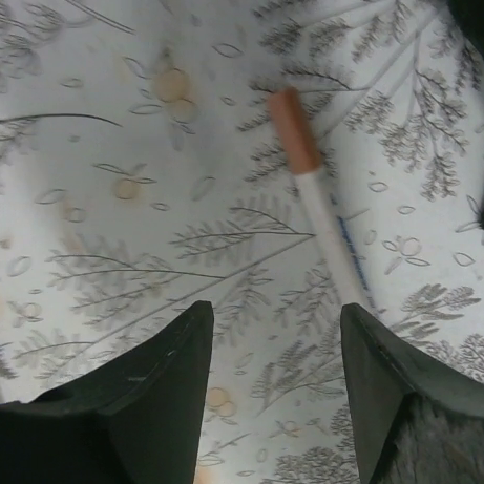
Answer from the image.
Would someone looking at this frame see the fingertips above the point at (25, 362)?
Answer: Yes.
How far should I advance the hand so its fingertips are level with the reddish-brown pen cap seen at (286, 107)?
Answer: 6.8 cm ahead.
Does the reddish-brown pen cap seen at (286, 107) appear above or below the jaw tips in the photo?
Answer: The reddish-brown pen cap seen at (286, 107) appears above the jaw tips in the photo.
